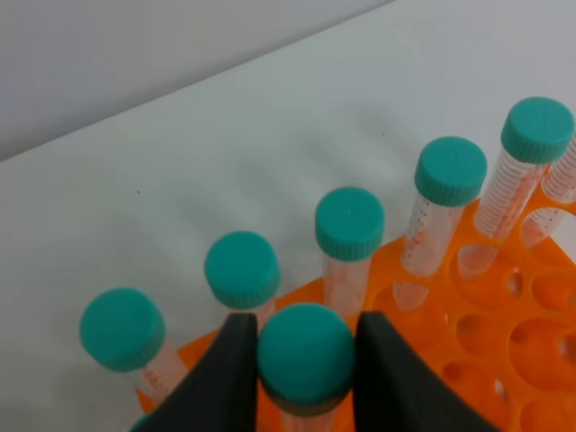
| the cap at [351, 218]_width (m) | 0.02 |
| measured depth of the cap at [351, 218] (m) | 0.15 |
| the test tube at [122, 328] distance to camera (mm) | 135 |
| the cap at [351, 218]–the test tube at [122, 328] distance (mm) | 66 |
